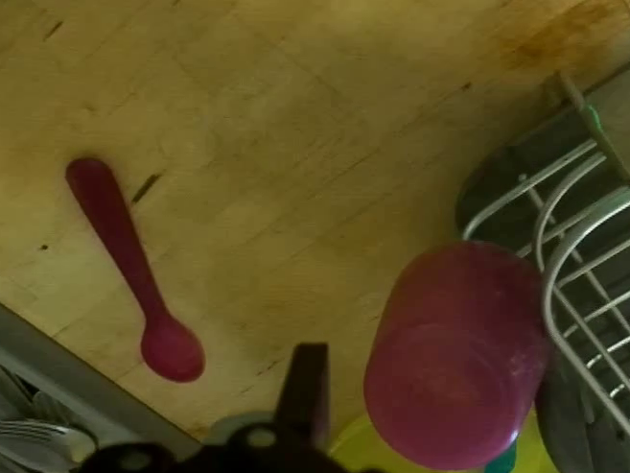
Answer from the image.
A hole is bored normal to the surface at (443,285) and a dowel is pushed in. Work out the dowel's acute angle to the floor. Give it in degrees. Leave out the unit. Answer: 13
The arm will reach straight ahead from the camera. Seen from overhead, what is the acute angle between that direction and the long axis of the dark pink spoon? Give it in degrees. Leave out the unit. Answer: 12
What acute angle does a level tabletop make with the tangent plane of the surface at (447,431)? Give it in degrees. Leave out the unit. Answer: 26
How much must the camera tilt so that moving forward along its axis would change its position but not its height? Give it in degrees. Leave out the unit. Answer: 55
